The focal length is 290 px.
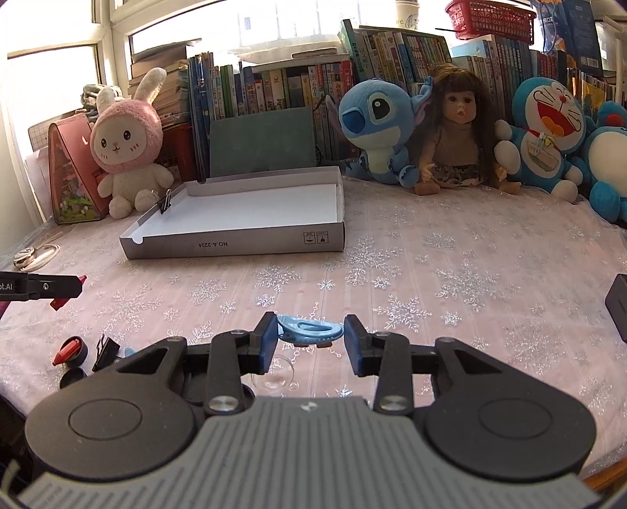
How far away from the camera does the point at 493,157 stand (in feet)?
1.420

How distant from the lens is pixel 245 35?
0.693 metres

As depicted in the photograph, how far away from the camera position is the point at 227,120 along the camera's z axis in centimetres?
54.3

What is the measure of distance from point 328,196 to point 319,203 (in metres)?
0.030

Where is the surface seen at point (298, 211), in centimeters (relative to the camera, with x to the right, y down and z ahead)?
(-1.7, -5.5, 42.0)

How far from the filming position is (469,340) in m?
0.202

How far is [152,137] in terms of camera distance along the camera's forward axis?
470 millimetres

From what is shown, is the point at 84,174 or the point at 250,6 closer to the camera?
the point at 84,174

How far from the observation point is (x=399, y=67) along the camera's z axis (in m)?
0.518

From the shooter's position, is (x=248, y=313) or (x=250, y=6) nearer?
(x=248, y=313)

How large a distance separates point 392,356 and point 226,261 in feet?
0.905

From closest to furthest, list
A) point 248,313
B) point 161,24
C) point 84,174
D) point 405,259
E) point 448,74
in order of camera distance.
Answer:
point 248,313 < point 405,259 < point 448,74 < point 84,174 < point 161,24

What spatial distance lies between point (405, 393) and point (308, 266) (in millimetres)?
249

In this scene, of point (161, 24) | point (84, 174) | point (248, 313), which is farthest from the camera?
point (161, 24)

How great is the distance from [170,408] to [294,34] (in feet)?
3.003

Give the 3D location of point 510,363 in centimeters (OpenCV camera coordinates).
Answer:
(15.5, 8.8, 17.5)

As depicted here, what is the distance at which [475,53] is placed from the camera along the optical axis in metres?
0.457

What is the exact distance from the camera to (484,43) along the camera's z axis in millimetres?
412

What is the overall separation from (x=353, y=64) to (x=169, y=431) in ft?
2.034

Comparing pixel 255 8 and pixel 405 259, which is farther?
pixel 255 8

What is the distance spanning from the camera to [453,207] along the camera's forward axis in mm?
397

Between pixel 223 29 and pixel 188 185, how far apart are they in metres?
0.574

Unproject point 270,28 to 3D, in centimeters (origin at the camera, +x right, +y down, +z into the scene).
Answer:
(-11.8, -65.4, 67.9)
